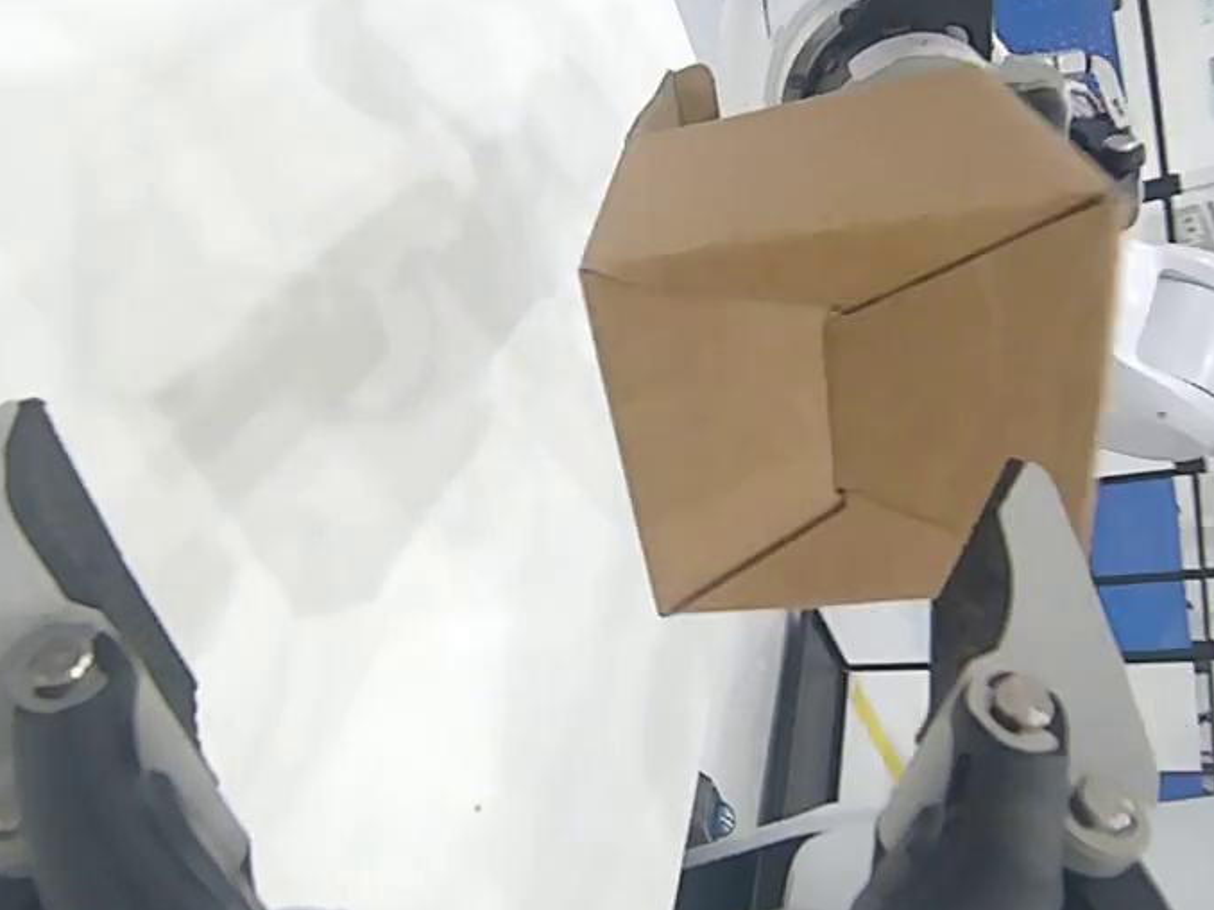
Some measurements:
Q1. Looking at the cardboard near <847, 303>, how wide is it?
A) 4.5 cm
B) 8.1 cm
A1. B

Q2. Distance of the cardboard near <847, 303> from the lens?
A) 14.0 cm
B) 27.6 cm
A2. A

